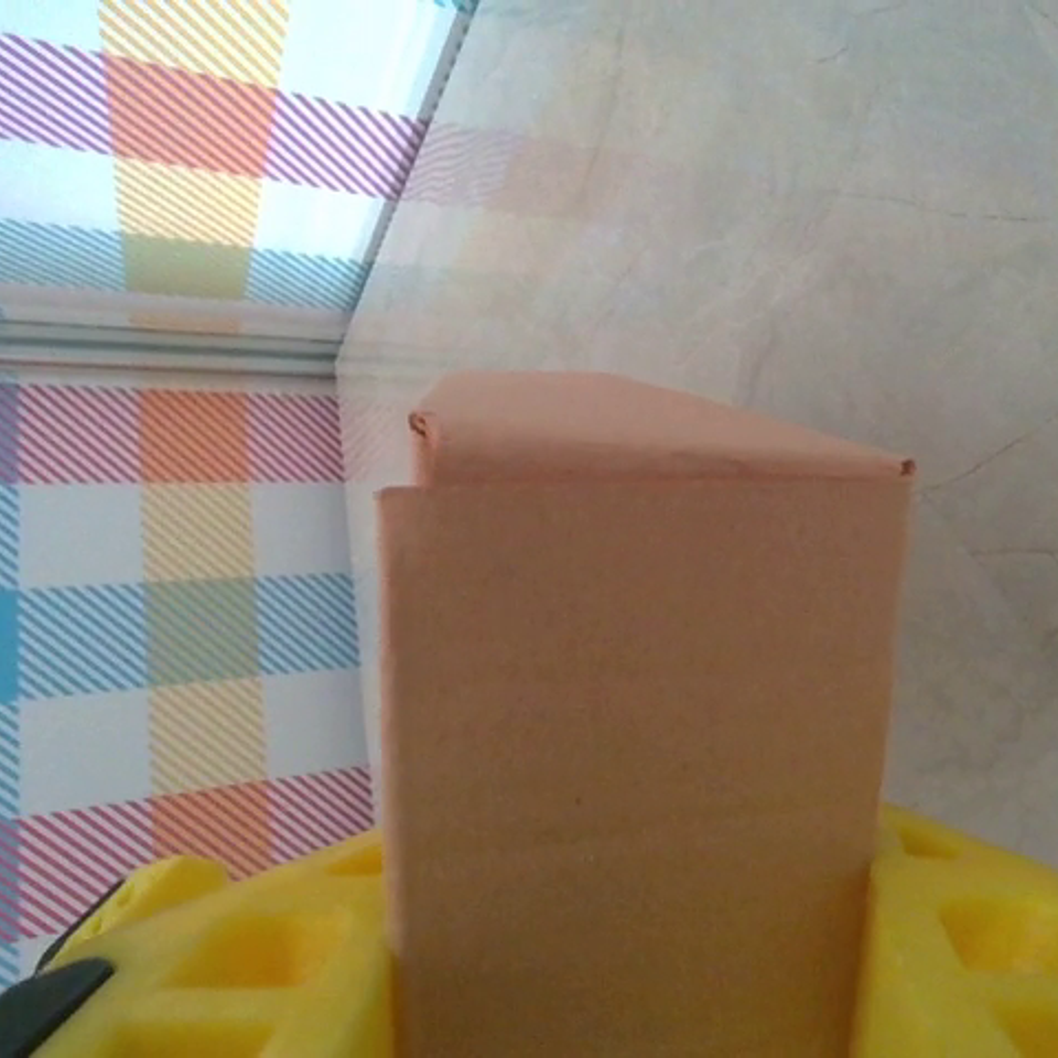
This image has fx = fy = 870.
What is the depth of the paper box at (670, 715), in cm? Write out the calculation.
True size ≈ 3.9 cm
Opposite edges: (384, 715), (887, 715)
Size in pixels = 887 − 384 = 503 px
Distance = focal length × true size ÷ size in pixels = 870 × 3.9 ÷ 503 = 6.7 cm
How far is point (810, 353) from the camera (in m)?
0.21
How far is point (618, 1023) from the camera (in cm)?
7.1
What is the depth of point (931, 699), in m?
0.18
